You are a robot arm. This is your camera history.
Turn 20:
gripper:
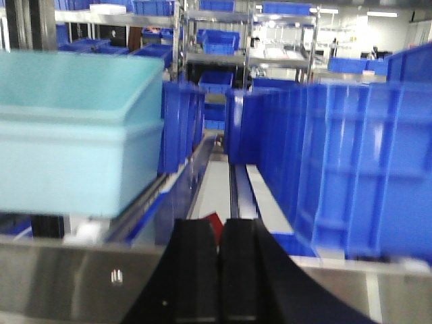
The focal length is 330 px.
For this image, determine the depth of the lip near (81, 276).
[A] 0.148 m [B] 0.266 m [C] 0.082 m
B
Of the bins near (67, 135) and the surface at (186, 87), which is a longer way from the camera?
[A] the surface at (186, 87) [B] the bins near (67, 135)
A
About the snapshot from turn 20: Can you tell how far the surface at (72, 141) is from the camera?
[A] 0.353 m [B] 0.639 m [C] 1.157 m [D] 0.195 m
A
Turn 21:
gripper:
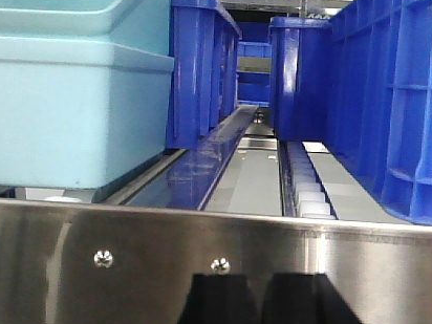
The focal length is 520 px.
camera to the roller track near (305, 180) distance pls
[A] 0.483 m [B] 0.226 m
A
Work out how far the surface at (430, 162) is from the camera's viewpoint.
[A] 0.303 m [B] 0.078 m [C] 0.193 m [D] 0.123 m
A
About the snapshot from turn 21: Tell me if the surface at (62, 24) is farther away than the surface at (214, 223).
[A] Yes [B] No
A
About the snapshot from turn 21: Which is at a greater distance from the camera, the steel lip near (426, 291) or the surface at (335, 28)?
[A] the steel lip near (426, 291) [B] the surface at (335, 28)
B
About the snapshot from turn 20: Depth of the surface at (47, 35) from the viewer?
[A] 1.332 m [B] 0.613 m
B
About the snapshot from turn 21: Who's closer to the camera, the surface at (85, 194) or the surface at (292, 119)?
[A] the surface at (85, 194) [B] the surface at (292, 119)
A
